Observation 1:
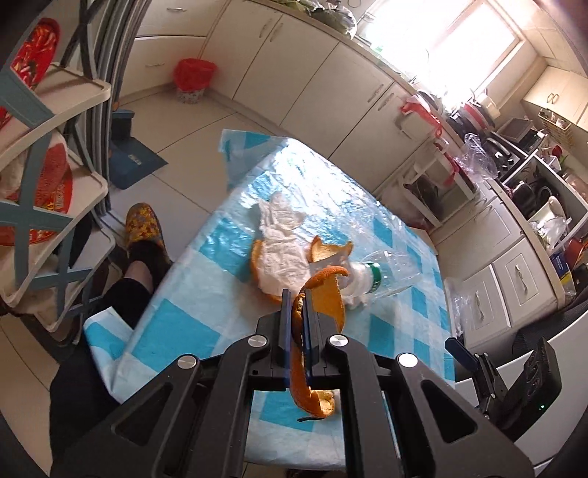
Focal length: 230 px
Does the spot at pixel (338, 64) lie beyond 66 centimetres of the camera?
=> yes
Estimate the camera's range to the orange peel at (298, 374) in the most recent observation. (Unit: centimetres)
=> 9.2 centimetres
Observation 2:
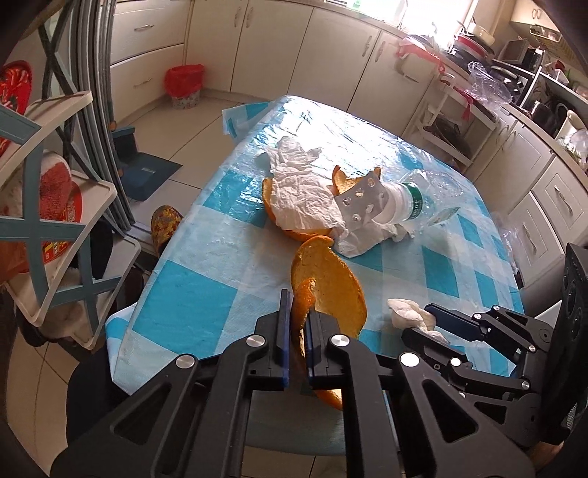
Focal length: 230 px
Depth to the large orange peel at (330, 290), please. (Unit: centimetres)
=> 12.9 centimetres
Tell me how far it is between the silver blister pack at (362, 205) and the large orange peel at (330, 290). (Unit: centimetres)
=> 9.9 centimetres
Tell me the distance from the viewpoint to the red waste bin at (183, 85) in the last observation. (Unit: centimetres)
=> 94.5 centimetres
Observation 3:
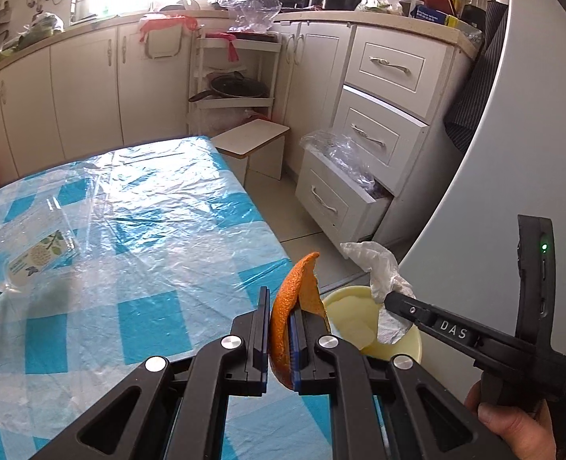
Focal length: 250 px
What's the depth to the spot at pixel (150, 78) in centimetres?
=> 86.9 centimetres
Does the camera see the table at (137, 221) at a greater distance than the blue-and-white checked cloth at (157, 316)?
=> yes
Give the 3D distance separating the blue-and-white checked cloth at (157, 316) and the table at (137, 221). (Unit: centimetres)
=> 11.9 centimetres
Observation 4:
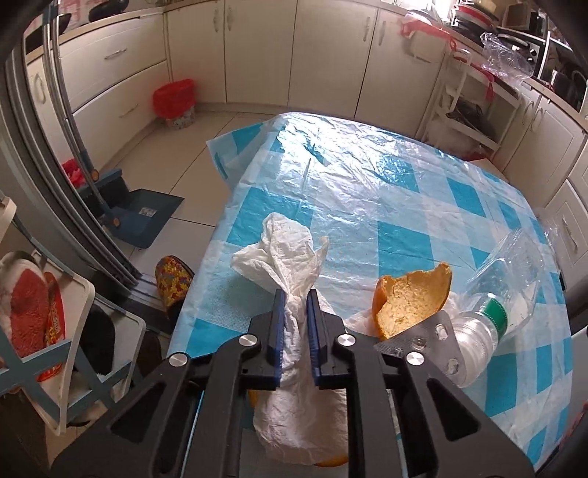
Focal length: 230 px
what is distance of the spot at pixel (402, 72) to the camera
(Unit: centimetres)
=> 76.9 centimetres
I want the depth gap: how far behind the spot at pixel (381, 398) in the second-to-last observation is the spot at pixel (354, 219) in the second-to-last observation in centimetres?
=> 58.3 centimetres
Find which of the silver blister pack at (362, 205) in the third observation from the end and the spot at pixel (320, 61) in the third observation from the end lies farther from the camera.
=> the spot at pixel (320, 61) in the third observation from the end
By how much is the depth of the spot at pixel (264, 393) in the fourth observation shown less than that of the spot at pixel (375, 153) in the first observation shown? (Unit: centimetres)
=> 112.5 centimetres
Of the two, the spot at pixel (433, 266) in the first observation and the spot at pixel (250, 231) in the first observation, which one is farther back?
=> the spot at pixel (433, 266) in the first observation
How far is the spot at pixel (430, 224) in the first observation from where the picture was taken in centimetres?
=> 116.0 centimetres
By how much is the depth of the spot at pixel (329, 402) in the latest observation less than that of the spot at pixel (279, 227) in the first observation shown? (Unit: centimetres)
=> 15.9 centimetres
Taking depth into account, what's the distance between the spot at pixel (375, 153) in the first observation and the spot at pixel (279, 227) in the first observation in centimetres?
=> 119.4 centimetres
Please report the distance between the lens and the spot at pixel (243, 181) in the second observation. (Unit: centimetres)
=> 20.5 centimetres
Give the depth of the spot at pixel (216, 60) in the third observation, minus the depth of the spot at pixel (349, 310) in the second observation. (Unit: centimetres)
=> 78.4 centimetres
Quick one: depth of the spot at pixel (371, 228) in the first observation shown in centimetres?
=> 40.2 centimetres
